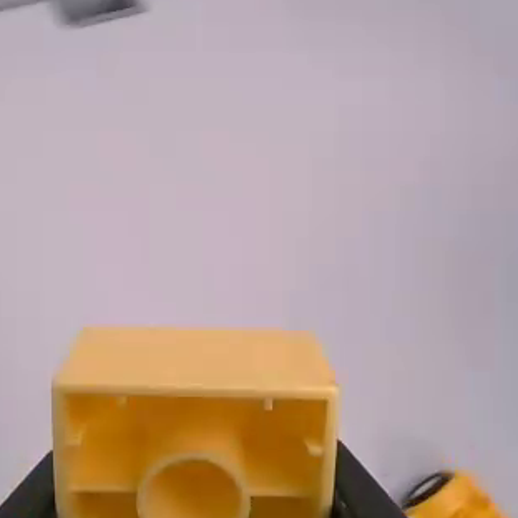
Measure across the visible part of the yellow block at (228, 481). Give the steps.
True size ≈ 3.3 cm
Opposite edges: (55, 481), (332, 481)
Size in the image = 332 - 55 = 277 px
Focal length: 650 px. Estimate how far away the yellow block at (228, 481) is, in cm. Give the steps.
Depth = focal length · true size / size in the image = 650 · 3.3 / 277 = 7.7 cm
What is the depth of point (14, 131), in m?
0.40
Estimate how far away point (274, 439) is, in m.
0.08
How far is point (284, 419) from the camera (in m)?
0.08
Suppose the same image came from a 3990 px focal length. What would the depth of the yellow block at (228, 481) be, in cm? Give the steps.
Depth = focal length · true size / size in the image = 3990 · 3.3 / 277 = 47.5 cm
